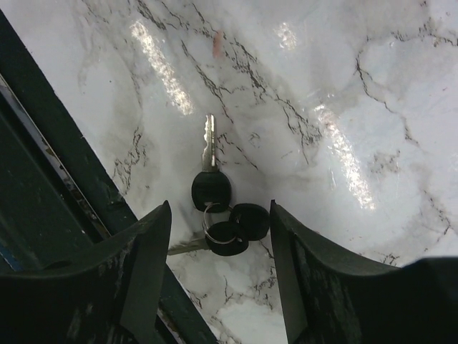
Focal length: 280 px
Which way, and how far, should the hand shift sideways to be centered on the small black-headed key @ (210,188) in inches? Count left as positive.
0.2
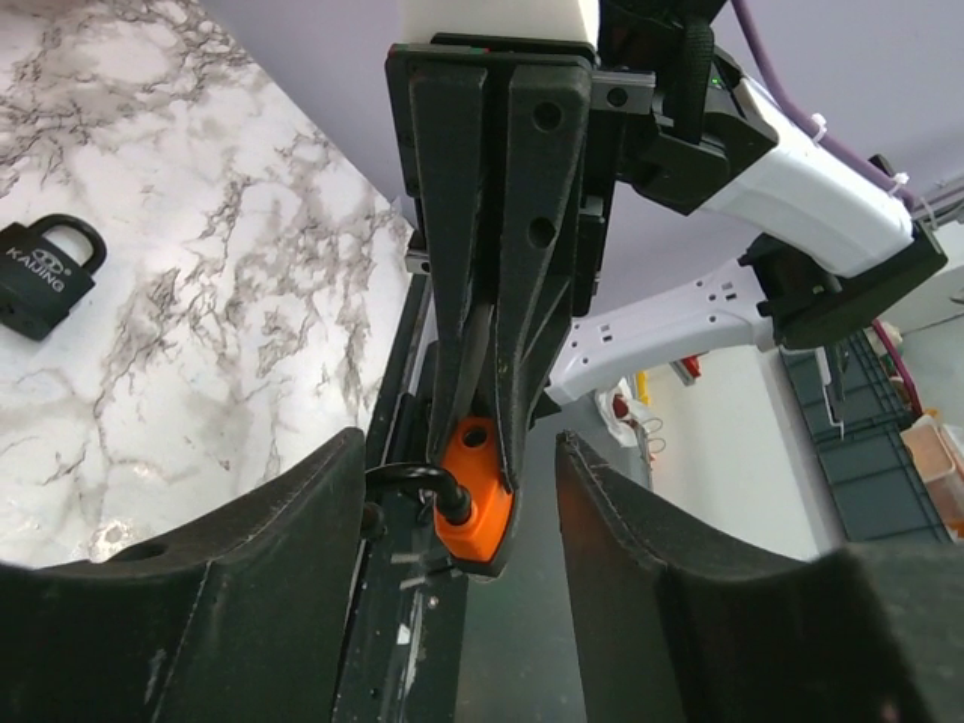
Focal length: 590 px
Which way, and how far, should the hand shift sideways to be centered on the black curved shackle @ (51,222) in inches? Count left as positive.
10.4
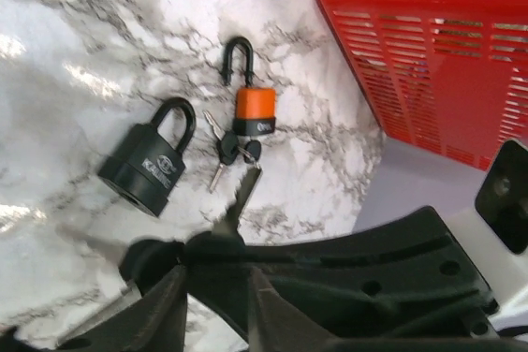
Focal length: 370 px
Which way, and how far, should the hand shift sideways to be centered on the padlock @ (143,168) in inches? Positive means left.
2.2
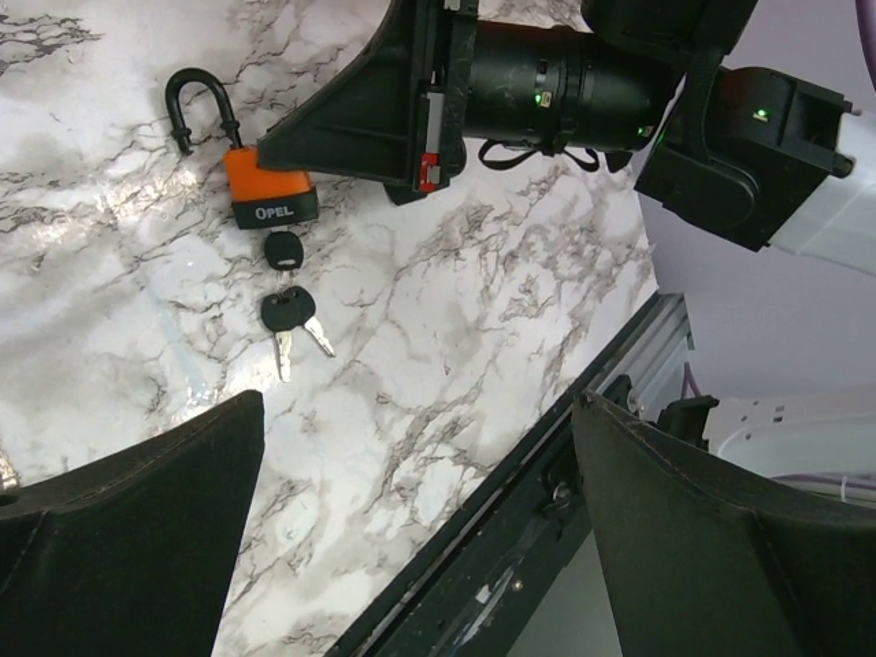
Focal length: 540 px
Which way, and how far, should the hand shift sideways to be centered on the black curved shackle @ (181,78) in inches? Positive means left.
5.2
